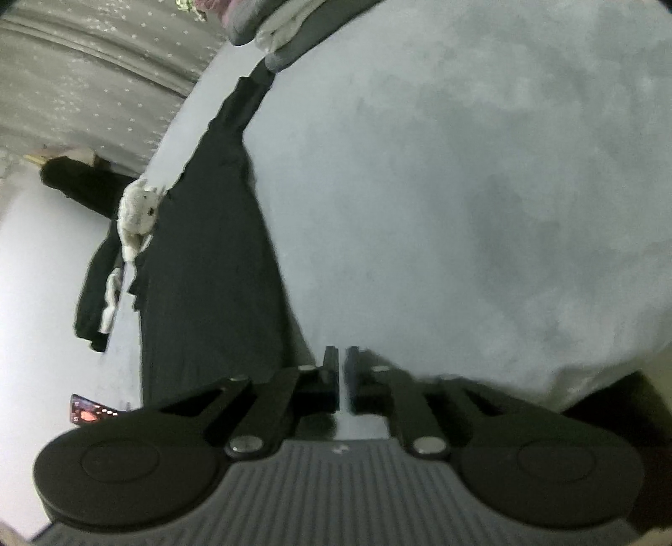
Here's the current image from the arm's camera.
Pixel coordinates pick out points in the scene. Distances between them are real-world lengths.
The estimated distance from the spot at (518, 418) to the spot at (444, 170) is 13.3 centimetres.
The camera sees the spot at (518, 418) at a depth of 6.2 centimetres.
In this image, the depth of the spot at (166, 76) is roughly 177.0 centimetres.
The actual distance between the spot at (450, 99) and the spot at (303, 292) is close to 16.1 centimetres.
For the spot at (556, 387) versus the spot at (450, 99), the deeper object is the spot at (450, 99).
